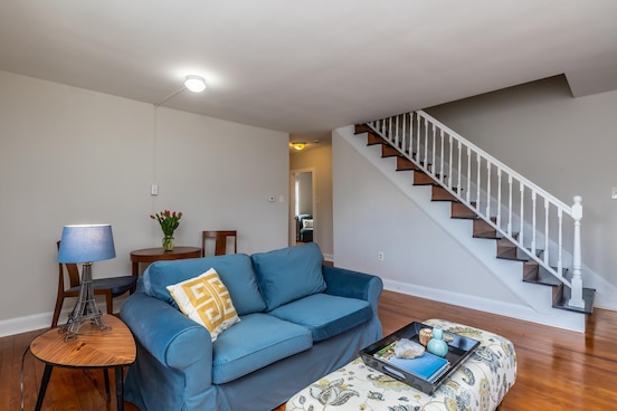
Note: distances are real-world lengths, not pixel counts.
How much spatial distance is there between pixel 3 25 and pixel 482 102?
491cm

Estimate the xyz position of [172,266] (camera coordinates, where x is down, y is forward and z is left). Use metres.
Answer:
(0.38, 1.99, 0.84)

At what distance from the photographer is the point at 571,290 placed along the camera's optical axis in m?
2.90

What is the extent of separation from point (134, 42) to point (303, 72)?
1.30 meters

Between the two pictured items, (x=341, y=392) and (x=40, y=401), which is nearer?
(x=341, y=392)

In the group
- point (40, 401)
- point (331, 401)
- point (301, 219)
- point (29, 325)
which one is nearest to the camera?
point (331, 401)

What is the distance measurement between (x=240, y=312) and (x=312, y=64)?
2035mm

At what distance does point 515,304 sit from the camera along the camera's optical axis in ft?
10.7

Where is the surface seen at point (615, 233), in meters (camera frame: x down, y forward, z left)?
(0.31, 3.35, -3.28)

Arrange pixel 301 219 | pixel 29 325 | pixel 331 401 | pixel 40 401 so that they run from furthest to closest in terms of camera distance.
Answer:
pixel 301 219 > pixel 29 325 > pixel 40 401 > pixel 331 401

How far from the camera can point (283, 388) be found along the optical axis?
5.78ft

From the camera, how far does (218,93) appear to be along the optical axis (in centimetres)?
339

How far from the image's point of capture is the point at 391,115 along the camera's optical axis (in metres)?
4.27

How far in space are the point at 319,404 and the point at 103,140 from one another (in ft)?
11.3

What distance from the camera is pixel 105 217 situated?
3381 mm

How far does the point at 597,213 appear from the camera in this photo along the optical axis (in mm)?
3480

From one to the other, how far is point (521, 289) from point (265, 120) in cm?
364

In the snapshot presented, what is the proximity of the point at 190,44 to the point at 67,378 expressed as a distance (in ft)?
8.08

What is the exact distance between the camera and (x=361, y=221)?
479 centimetres

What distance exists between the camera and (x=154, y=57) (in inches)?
102

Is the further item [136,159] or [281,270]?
[136,159]

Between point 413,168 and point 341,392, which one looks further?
point 413,168

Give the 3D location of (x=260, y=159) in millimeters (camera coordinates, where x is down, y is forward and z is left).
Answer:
(-689, 4836, 708)
